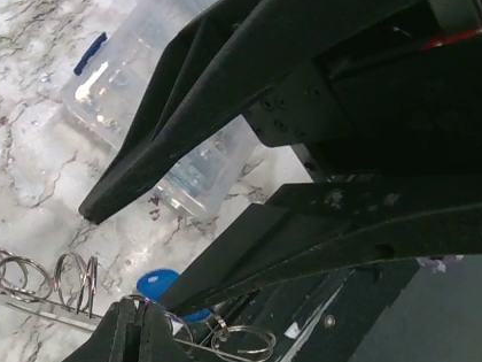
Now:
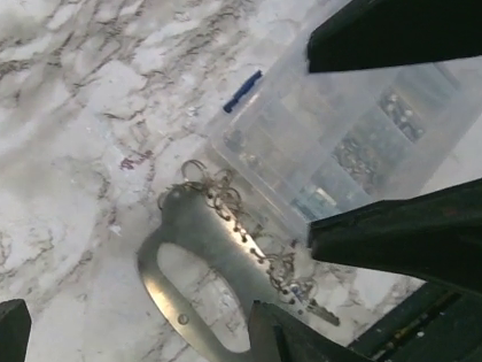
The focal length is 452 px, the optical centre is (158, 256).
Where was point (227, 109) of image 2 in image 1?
[77, 72]
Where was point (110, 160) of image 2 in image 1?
out of view
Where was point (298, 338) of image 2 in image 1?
on the gripper
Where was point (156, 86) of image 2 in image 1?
[5, 52]
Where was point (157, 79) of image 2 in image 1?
[5, 45]
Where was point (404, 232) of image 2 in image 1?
moved
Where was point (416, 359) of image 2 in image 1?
[275, 297]
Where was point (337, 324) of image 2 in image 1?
hidden
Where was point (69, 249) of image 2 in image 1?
out of view
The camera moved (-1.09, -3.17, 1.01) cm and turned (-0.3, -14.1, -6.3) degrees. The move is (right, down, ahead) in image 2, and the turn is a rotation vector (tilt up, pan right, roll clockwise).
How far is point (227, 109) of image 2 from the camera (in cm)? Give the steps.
In image 1: (77, 72)
Lens distortion: small
Without the rotation = (77, 72) rotated by (0.3, 14.1, 6.3) degrees = (210, 69)
Parallax in y = 69 − 109 = -40 px
Pixels from centre = 69 − 256 = -187 px
Depth = (focal length × move down − pixels from centre × move ahead) ÷ parallax = (452 × (-3.17) − (-187) × 1.01) ÷ (-40) = (-1432.84 − (-188.87)) ÷ (-40) = -1243.97 ÷ (-40) = 31.1 cm
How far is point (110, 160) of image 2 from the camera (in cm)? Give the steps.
In image 1: out of view, so can't triangulate
Depth ≈ 31.4 cm
